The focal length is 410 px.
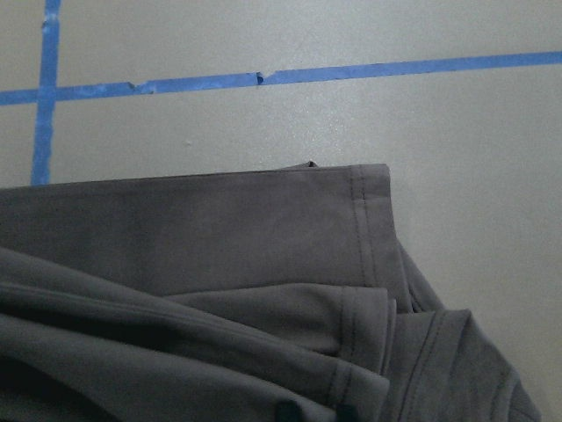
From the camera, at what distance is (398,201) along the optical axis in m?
0.233

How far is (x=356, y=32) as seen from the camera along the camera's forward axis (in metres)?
0.275

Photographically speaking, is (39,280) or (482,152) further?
(482,152)

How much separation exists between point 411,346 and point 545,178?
0.452 feet

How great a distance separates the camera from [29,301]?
18.1 centimetres

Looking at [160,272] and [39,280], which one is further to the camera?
[160,272]

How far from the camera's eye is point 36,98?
239 millimetres

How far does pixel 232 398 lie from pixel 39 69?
0.723ft

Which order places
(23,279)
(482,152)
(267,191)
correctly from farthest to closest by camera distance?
(482,152), (267,191), (23,279)

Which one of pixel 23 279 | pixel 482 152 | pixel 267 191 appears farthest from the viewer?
pixel 482 152

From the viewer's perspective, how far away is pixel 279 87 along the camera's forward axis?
0.255 metres

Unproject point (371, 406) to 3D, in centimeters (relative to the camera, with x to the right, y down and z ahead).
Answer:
(4.0, 8.9, 18.3)

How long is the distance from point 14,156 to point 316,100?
0.578 feet

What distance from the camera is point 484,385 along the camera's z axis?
0.190 metres

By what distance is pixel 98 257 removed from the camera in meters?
0.206

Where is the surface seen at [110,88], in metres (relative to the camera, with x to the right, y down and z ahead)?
(-0.104, -0.073, 0.245)

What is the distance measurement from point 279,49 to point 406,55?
8.5 cm

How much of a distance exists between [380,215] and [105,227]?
0.481 feet

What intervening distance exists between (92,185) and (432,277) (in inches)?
7.40

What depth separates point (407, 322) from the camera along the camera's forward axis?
0.201 metres

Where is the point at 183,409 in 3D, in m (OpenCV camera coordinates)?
(-0.043, 0.087, 0.176)

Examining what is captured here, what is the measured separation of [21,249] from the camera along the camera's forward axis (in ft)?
0.666

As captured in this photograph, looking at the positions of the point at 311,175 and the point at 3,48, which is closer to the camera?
the point at 311,175
